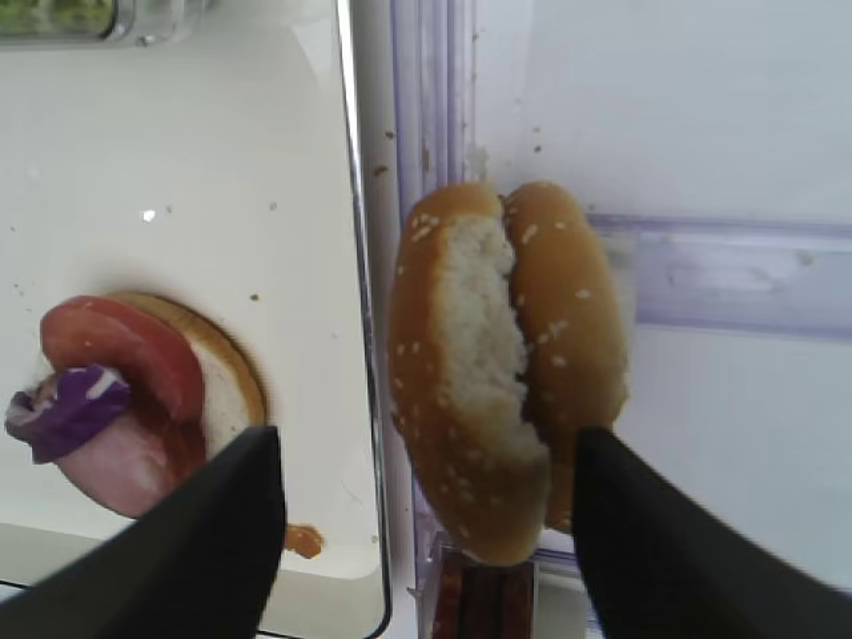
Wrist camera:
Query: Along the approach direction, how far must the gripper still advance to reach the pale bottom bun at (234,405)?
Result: The approach-axis offset between the TCP and the pale bottom bun at (234,405) is 10.2 centimeters.
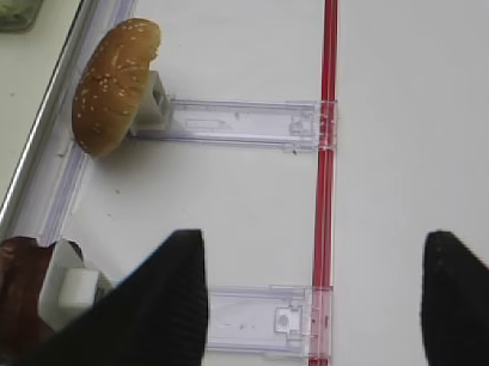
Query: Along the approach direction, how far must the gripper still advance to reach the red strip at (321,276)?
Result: The approach-axis offset between the TCP and the red strip at (321,276) is 18.5 centimeters.
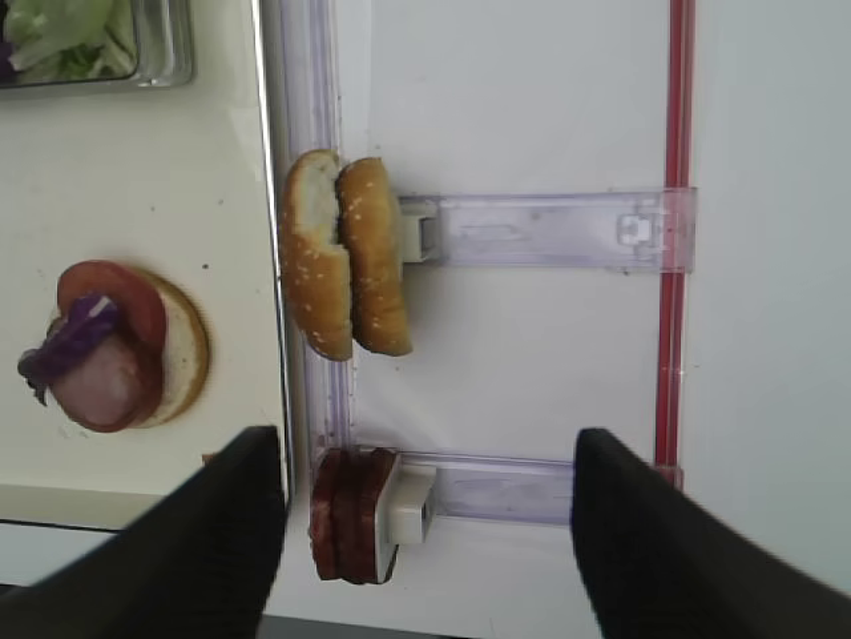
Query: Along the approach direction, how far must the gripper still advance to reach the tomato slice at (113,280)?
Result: The approach-axis offset between the TCP and the tomato slice at (113,280) is 20.5 centimeters.
